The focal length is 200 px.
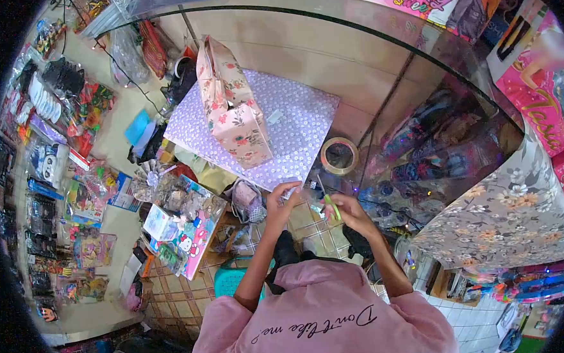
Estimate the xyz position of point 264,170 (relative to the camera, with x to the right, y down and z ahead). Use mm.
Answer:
(-44, -16, 508)

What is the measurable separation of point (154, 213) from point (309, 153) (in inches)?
33.53

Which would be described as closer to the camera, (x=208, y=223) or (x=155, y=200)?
(x=155, y=200)

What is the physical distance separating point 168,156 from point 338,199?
3.374 feet

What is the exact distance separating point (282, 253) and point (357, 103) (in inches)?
46.70

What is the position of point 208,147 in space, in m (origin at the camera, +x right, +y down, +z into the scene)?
(-0.212, -0.082, 0.538)

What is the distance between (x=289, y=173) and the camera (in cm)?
49.9

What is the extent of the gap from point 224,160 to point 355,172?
1.572 ft

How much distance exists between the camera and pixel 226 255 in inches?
53.50

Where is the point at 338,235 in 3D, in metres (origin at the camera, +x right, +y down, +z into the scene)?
(0.428, 0.452, 1.422)

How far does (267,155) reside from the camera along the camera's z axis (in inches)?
18.83

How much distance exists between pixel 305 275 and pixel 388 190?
410mm

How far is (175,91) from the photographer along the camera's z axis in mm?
557

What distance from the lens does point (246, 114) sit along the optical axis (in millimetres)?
304

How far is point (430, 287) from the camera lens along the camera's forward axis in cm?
115.2

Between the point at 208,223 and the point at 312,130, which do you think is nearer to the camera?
the point at 312,130

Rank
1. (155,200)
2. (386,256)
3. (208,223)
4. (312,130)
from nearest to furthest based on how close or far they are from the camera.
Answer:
(386,256) < (312,130) < (155,200) < (208,223)

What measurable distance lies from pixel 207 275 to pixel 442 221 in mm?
1652

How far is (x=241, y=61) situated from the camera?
572 millimetres

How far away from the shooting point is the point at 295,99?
1.793ft

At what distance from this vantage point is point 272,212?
424 mm

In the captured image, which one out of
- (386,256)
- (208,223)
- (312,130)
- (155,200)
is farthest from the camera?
(208,223)
